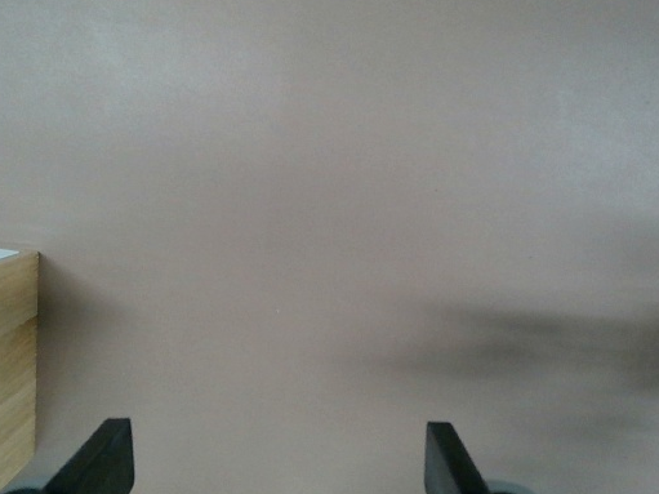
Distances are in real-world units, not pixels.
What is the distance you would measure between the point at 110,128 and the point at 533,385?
54.6cm

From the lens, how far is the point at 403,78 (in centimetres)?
51.3

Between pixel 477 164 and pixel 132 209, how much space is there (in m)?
0.37

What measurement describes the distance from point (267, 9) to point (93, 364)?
1.429 ft

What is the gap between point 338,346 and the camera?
563mm

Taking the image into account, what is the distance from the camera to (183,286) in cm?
55.1

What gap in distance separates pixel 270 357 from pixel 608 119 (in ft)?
1.45

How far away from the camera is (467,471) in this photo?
11.8 centimetres

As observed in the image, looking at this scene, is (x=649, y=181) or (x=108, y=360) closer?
(x=649, y=181)

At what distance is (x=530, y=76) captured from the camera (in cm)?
51.3

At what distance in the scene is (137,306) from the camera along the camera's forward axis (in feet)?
1.82

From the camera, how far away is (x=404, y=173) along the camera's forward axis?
53.0 cm

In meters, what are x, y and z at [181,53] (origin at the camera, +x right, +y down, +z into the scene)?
(-0.152, -0.199, 0.508)

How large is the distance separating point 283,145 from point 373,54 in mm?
129

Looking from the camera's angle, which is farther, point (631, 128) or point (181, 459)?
point (181, 459)

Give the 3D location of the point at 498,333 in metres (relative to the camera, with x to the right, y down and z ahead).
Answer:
(0.188, 0.097, 0.561)

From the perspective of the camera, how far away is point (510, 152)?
0.53 metres

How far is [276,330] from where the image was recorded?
0.56m

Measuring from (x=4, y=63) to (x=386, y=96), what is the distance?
0.40 meters

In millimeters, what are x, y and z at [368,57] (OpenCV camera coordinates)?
(39, -193, 509)
